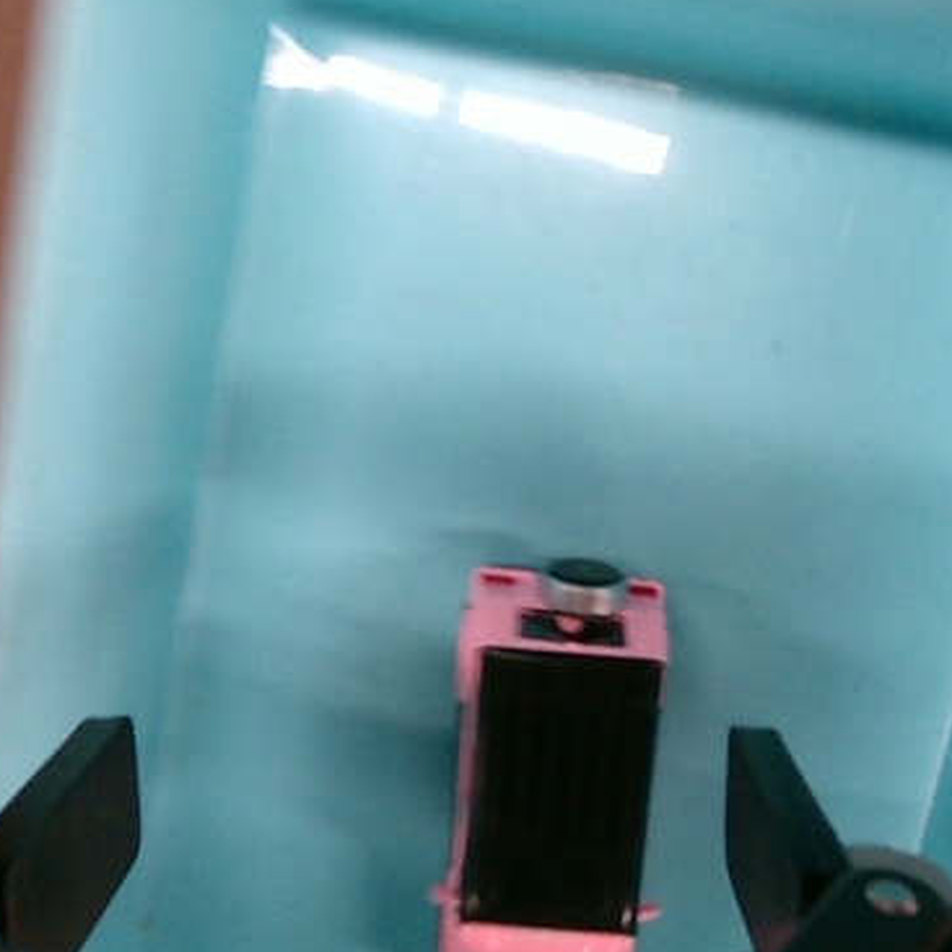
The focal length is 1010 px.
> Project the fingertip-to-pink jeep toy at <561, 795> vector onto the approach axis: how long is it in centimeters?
6.3 cm
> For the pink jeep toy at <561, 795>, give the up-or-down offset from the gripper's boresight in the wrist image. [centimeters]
4.3 cm down
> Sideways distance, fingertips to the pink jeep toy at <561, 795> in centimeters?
2.4 cm to the right
